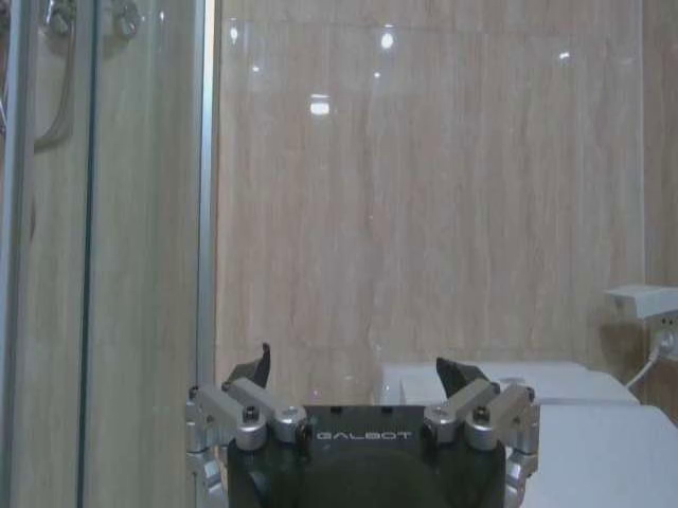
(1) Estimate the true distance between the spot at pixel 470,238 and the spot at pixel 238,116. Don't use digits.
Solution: sixty centimetres
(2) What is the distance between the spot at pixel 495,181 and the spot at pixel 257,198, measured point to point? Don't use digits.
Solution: fifty-eight centimetres
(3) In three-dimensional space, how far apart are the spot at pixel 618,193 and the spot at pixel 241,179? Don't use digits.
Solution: ninety-two centimetres
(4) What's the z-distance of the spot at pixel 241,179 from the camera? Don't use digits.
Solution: eighty-two centimetres
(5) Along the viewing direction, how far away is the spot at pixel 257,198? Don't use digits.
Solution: eighty-two centimetres
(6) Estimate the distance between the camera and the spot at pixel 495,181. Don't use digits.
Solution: eighty-four centimetres
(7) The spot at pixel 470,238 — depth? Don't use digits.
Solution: eighty-three centimetres
